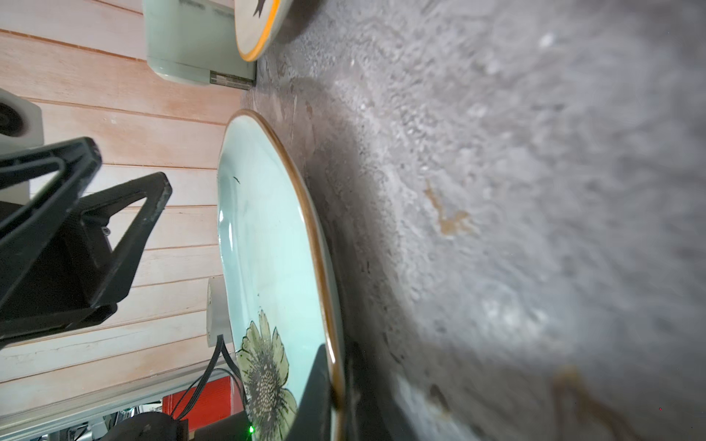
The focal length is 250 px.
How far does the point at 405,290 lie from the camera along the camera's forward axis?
0.248 feet

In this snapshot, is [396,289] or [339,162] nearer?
[396,289]

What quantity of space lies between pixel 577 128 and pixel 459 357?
51mm

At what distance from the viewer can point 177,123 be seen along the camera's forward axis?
0.382 metres

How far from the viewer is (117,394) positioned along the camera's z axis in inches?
19.12

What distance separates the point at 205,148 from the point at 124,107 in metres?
0.110

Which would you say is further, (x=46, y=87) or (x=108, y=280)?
(x=46, y=87)

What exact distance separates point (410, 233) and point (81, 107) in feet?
1.517

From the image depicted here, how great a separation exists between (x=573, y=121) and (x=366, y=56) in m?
0.068

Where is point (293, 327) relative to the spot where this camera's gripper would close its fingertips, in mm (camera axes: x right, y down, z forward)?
(-22, 7, 42)

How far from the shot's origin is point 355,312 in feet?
0.334

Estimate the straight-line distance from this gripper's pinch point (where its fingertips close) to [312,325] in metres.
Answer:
0.024

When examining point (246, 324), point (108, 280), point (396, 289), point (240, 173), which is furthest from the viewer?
point (246, 324)

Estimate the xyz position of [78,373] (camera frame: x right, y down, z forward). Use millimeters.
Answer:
(-470, 272, 451)

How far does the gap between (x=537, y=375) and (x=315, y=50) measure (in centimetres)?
14.0

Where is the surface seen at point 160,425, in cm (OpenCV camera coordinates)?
(-15.3, 17.2, 21.6)

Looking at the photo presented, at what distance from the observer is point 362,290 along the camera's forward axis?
0.317 feet

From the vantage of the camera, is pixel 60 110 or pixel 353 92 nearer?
pixel 353 92

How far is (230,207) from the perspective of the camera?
219 millimetres

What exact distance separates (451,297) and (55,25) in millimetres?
485

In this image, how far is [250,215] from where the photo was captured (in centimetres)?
19.0

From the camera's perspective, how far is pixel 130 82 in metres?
0.339

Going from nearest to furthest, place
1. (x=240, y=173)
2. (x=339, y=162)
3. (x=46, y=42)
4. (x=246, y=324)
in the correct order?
(x=339, y=162), (x=240, y=173), (x=246, y=324), (x=46, y=42)

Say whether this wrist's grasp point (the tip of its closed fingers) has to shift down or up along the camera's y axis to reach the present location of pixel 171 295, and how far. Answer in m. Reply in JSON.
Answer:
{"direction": "down", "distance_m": 0.093}

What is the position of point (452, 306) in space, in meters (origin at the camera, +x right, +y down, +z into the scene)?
(0.029, 0.021, 0.061)

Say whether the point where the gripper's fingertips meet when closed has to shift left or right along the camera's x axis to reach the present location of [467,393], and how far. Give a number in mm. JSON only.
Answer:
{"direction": "right", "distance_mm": 33}

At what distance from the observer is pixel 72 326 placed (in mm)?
145
